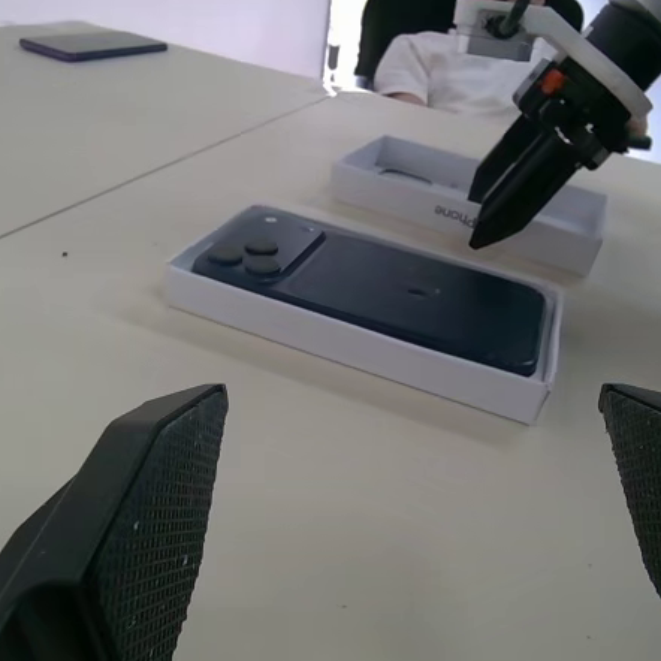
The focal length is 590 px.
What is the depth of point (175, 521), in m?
0.077
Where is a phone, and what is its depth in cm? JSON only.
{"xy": [435, 304], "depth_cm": 26.7}
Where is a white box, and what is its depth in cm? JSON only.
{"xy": [376, 177], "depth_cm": 39.2}
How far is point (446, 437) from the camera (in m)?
0.226
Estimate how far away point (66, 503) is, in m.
0.064
